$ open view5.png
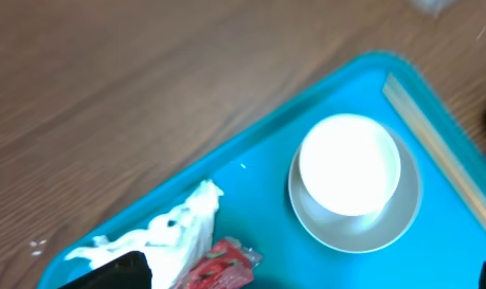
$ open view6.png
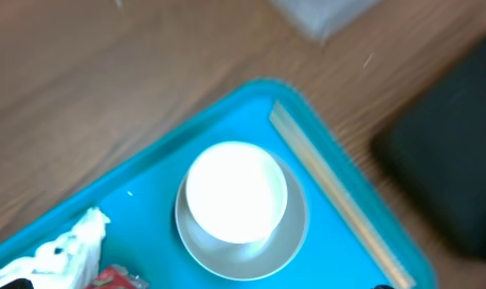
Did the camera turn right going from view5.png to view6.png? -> yes
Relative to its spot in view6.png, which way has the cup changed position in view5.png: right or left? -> right
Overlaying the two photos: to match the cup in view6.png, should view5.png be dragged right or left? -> left
